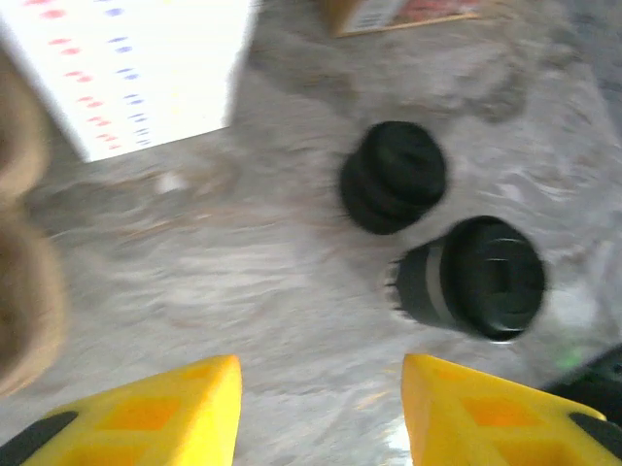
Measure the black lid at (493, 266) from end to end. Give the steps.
True size ≈ 8.2 cm
Opposite edges: (483, 218), (509, 338)
Size in the image = √((509 − 483)² + (338 − 218)²) = 123 px
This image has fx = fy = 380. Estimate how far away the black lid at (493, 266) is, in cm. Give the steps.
Depth = focal length × true size ÷ size in the image = 380 × 8.2 ÷ 123 = 25.3 cm
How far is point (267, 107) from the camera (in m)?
0.353
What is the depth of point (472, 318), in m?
0.242
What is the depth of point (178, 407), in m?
0.067
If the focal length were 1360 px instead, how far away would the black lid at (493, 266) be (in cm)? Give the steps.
Depth = focal length × true size ÷ size in the image = 1360 × 8.2 ÷ 123 = 90.7 cm
